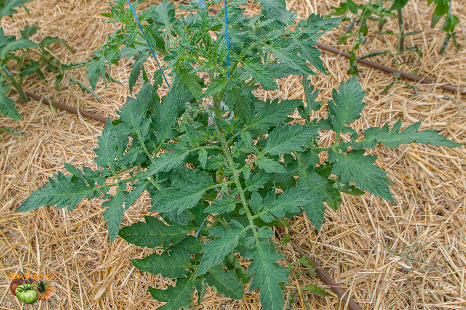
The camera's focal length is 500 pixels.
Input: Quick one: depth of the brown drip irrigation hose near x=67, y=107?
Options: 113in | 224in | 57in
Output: 57in
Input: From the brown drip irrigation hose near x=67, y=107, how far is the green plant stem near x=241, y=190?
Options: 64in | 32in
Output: 32in
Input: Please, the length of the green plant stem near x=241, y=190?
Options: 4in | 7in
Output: 7in
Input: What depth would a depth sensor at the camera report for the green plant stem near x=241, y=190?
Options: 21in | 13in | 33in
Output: 33in
